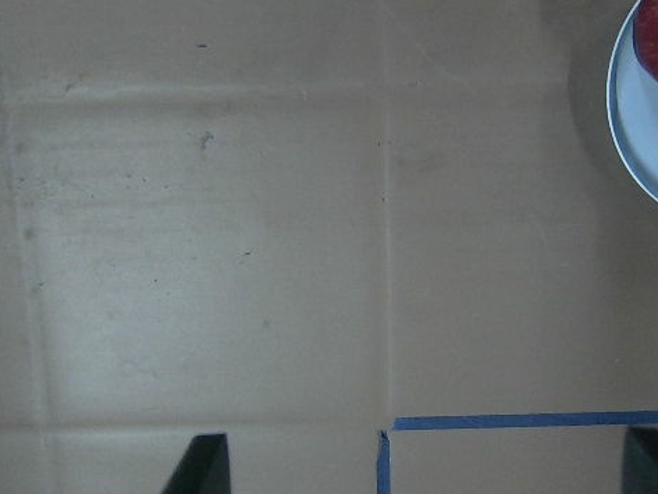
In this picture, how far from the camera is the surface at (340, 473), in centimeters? 48.2 cm
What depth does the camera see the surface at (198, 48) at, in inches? 16.6 in
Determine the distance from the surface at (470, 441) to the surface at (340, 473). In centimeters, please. 9.8 cm
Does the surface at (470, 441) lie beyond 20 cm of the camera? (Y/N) Y
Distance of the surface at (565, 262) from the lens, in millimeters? 439 mm
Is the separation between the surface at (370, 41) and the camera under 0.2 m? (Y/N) N
